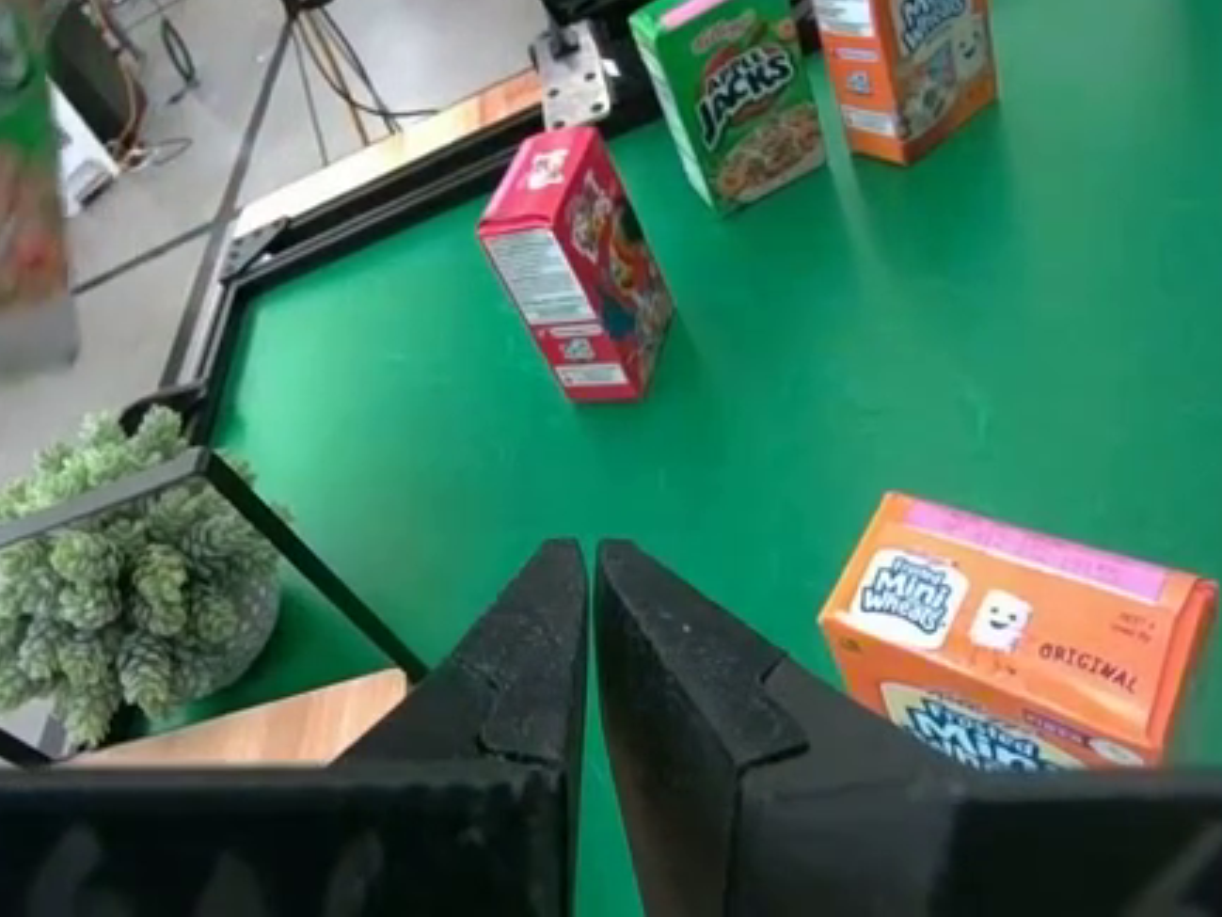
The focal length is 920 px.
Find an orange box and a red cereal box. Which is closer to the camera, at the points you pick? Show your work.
Orange box: at (1014, 636), depth ≈ 19.5 cm
Red cereal box: at (563, 238), depth ≈ 40.5 cm
Depths: 19.5 < 40.5
Answer: orange box
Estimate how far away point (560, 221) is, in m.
0.402
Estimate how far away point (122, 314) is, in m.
2.957
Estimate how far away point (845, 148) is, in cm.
53.1
